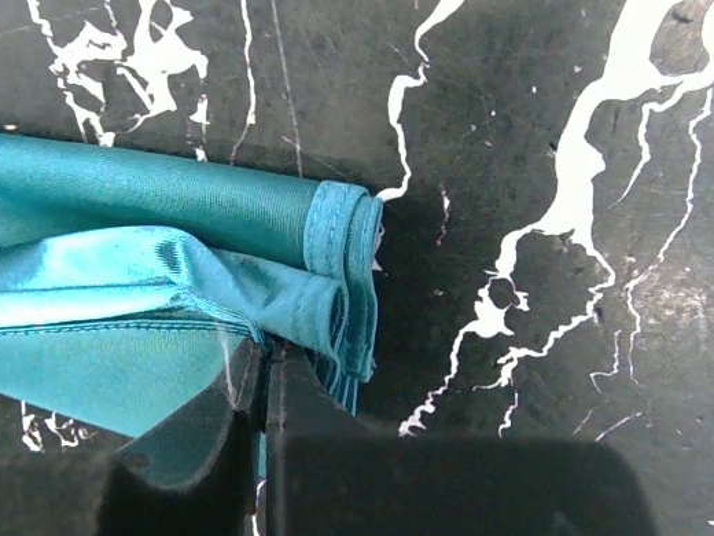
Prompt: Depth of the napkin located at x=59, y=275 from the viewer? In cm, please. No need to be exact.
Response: Approximately 15 cm

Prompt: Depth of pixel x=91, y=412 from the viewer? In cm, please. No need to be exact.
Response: Approximately 17 cm

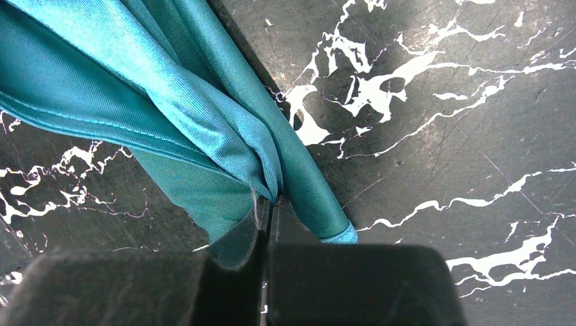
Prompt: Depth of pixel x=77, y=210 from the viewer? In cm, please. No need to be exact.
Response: Approximately 19 cm

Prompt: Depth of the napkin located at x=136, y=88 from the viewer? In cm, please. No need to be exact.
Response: Approximately 13 cm

